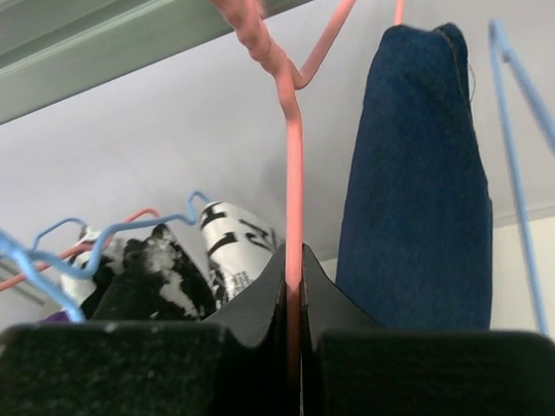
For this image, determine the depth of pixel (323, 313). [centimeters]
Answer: 8.7
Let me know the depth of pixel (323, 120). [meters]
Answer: 0.456
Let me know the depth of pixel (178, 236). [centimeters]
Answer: 62.3
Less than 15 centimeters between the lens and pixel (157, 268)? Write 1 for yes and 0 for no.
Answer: 0
